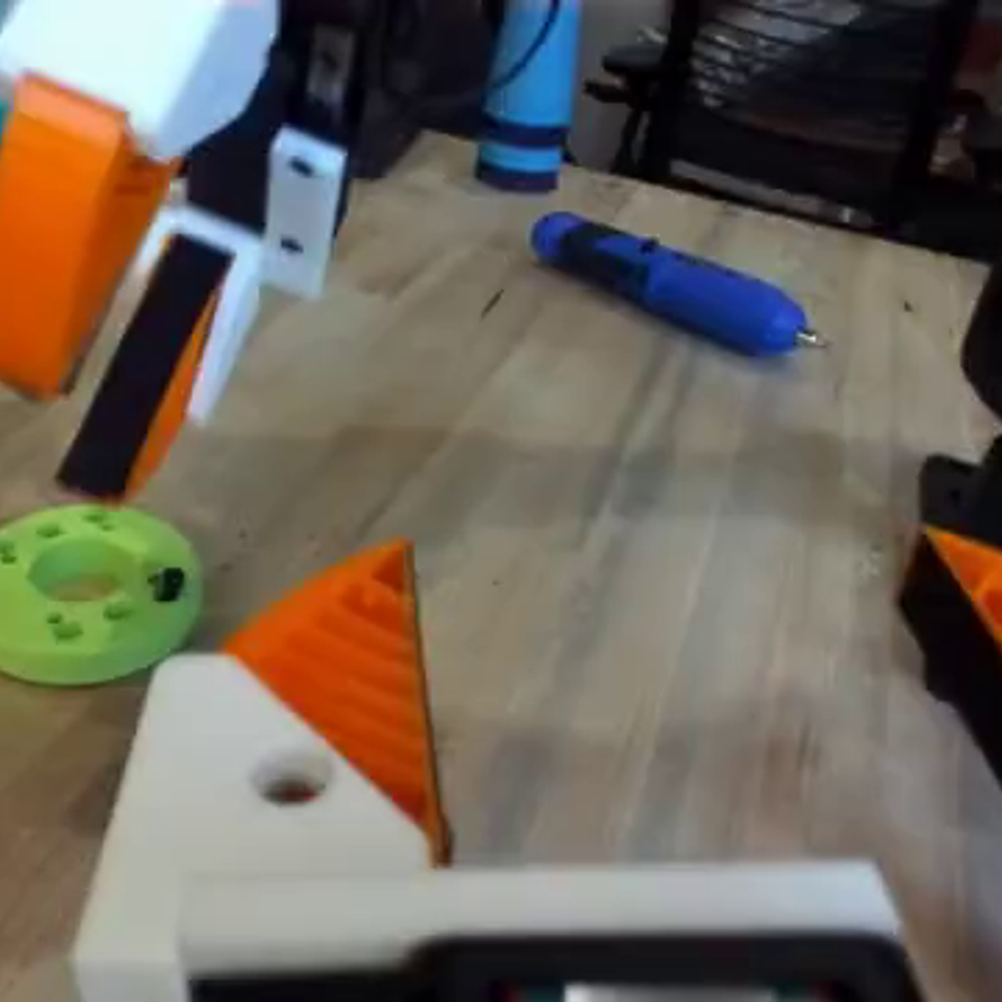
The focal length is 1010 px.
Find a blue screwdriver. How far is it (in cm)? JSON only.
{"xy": [730, 307], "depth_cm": 64.9}
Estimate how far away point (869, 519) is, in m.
0.523
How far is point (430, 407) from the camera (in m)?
0.562
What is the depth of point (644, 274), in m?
0.681
